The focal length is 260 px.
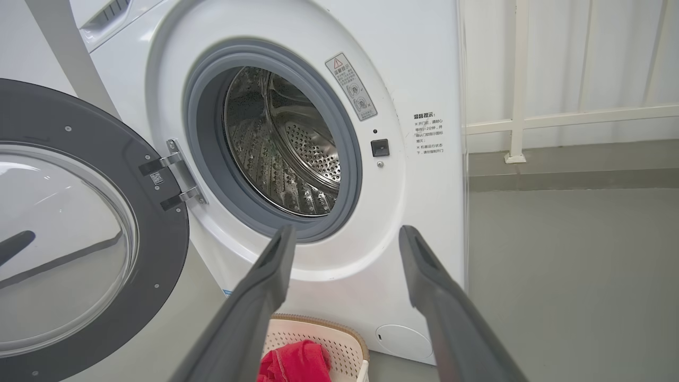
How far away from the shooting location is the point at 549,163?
87.1 centimetres

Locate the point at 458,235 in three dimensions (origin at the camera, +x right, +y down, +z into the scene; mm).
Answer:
(147, 57, 315)

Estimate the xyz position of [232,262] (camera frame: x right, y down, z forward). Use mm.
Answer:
(-229, 157, 553)

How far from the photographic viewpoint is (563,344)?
1.490 feet

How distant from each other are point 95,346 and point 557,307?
0.854 metres

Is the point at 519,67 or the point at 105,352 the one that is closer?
the point at 105,352

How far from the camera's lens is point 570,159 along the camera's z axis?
858 mm

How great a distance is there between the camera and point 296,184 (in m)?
0.738

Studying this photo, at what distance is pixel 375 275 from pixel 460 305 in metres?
0.355

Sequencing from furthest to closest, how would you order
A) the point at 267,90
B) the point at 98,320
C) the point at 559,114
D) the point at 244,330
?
the point at 559,114 → the point at 267,90 → the point at 98,320 → the point at 244,330

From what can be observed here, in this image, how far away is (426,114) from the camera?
265 mm

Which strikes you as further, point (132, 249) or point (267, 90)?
point (267, 90)

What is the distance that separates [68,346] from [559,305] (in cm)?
88.7

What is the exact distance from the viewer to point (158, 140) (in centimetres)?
46.0

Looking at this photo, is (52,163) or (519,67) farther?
(519,67)

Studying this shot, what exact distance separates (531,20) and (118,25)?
101.2 centimetres

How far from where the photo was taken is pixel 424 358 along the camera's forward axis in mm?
453

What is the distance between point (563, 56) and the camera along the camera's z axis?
2.475 ft

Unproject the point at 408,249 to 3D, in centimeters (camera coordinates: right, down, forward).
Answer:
(2.2, 1.9, 8.3)

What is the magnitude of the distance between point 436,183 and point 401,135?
67mm

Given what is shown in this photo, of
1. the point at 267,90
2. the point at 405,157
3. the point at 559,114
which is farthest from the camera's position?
the point at 559,114

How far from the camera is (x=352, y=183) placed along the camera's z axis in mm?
358

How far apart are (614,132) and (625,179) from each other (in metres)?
0.193
